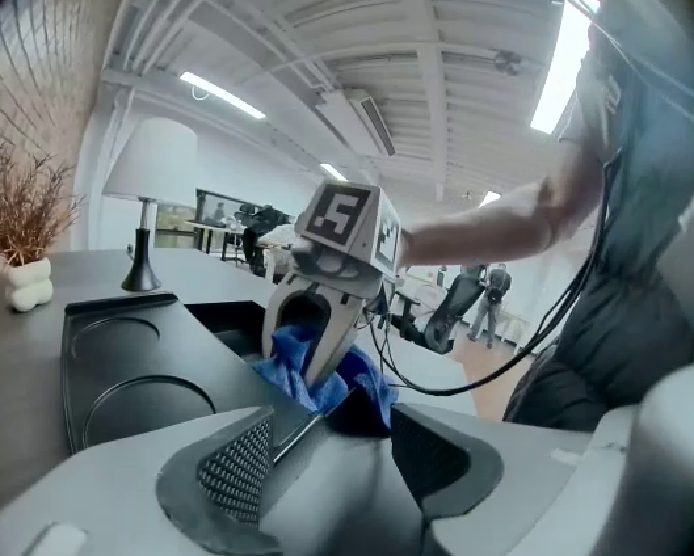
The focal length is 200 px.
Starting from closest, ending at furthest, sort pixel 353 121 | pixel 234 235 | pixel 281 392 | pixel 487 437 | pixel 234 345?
pixel 487 437
pixel 281 392
pixel 234 345
pixel 353 121
pixel 234 235

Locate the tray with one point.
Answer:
[122,358]

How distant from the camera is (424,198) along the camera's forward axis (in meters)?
4.364

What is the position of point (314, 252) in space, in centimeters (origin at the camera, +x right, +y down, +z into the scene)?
(-3.1, -2.4, 18.6)

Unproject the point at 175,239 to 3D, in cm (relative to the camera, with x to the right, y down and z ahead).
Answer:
(-308.1, -79.7, 287.4)

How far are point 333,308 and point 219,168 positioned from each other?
13.605 feet

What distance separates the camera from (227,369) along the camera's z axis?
0.135 metres

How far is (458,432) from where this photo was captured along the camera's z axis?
0.063 metres

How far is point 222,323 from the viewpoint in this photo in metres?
0.278

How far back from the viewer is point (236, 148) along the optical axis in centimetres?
310.0

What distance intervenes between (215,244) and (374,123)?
3077 millimetres

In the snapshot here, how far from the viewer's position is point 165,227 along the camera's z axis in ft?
8.680

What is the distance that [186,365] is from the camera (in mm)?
120

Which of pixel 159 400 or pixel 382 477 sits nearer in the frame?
pixel 159 400

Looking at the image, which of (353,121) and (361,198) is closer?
(361,198)

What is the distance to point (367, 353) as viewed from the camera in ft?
1.270

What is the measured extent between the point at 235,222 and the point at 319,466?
3262 millimetres

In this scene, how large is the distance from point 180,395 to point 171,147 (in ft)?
1.463
